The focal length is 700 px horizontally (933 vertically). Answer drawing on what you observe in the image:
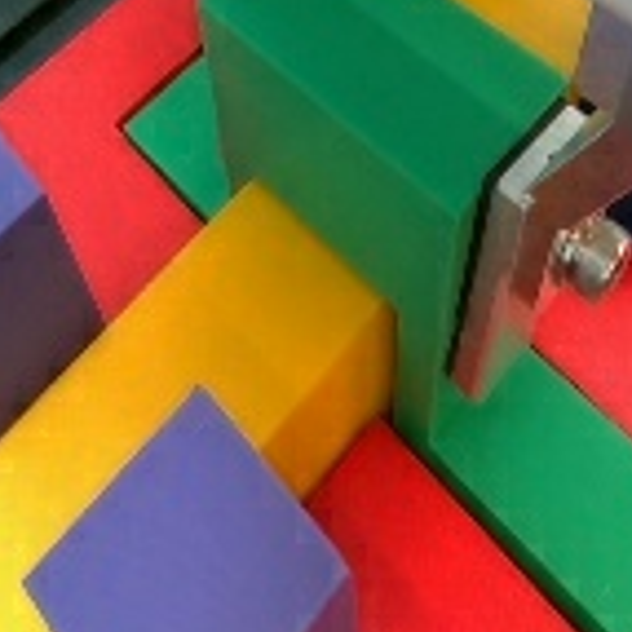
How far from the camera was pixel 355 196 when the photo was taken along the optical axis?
11.7cm

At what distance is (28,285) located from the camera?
0.389 ft

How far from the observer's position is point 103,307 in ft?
0.56

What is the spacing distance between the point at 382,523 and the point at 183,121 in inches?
4.04

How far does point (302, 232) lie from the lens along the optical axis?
5.47 inches

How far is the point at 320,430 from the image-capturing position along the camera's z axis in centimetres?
13.6

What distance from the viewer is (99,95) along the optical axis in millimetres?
205

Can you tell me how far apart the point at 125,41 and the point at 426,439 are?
0.13m

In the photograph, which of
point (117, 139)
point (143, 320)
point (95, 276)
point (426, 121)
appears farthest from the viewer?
point (117, 139)

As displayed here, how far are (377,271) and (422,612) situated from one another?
51mm

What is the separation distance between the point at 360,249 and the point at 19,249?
2.27 inches

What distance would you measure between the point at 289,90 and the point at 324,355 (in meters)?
0.04

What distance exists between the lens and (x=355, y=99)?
0.11 meters

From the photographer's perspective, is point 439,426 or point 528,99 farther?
point 439,426

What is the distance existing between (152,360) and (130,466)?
4.2 centimetres

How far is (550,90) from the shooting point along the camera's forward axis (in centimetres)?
10.9

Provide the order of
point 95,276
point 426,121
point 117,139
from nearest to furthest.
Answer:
point 426,121
point 95,276
point 117,139

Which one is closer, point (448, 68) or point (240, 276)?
point (448, 68)

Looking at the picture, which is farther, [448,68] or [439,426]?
[439,426]

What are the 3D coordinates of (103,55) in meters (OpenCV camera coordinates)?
(-0.064, -0.059, 0.212)

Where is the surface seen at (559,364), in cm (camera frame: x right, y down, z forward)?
(5.4, 0.8, 15.4)

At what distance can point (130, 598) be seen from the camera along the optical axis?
0.268 ft

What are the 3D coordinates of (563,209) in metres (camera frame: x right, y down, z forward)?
(0.036, -0.012, 0.102)
